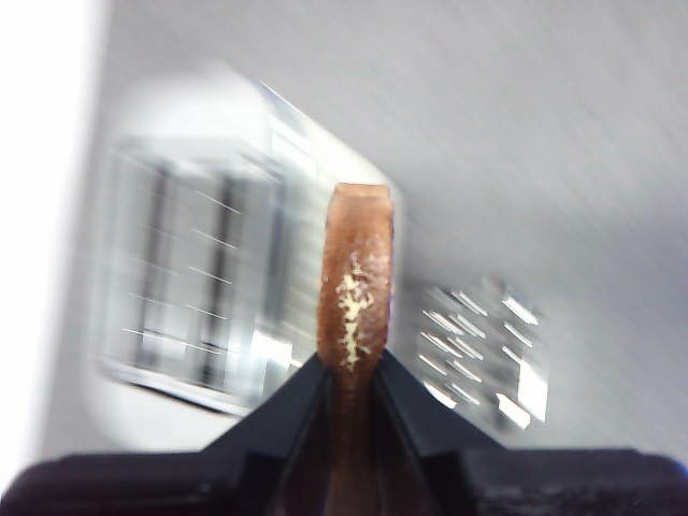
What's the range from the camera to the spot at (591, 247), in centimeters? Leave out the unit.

37.3

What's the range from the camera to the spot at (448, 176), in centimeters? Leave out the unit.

42.6

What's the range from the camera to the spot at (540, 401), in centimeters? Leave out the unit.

38.2

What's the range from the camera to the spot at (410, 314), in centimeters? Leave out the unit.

43.4

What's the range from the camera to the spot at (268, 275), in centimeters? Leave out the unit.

28.8

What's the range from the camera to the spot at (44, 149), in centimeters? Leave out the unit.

67.2

